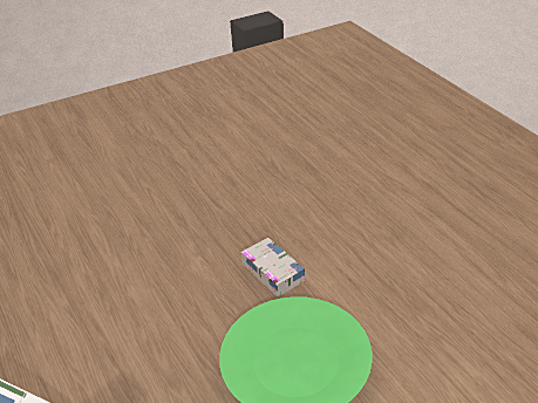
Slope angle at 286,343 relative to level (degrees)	0 deg
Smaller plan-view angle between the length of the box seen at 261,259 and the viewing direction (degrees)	34 deg
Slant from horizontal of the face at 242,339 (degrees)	22 deg
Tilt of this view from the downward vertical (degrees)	51 deg
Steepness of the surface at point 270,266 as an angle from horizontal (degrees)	0 deg
